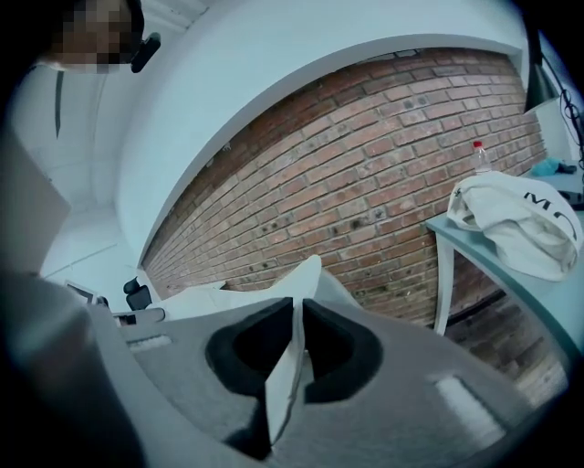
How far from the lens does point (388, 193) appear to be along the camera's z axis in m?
0.45

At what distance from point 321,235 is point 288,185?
259 mm

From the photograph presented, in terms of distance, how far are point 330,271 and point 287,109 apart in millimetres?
746

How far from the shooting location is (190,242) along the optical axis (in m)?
0.96

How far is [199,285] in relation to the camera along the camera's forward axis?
3.657 ft

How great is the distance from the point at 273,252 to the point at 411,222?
0.65m

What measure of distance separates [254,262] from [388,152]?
832 mm

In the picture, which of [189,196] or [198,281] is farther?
[198,281]

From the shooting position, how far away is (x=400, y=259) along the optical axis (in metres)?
0.50

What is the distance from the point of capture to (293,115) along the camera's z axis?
1.556 ft

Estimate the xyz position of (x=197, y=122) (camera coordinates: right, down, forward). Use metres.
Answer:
(-0.454, -0.508, 0.469)

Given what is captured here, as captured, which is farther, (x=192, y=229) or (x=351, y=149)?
(x=192, y=229)

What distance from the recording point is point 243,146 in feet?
1.91

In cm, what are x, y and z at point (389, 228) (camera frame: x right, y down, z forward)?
(38.2, -0.4, 48.8)

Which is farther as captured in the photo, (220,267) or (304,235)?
(220,267)

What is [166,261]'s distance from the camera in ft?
4.25

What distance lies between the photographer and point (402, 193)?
0.43 metres
